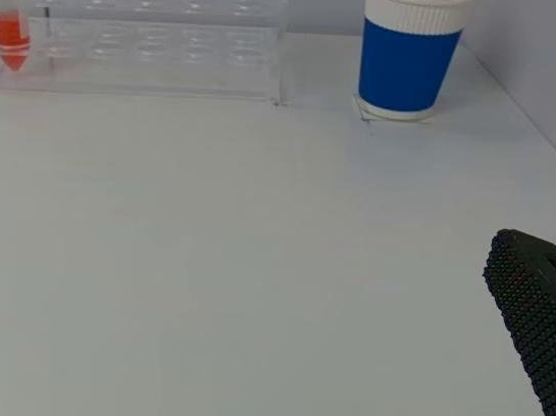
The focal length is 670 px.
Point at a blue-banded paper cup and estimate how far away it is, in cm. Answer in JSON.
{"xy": [413, 24], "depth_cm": 45.2}
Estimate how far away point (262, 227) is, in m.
0.384
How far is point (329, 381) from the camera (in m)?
0.292
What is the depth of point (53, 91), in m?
0.523
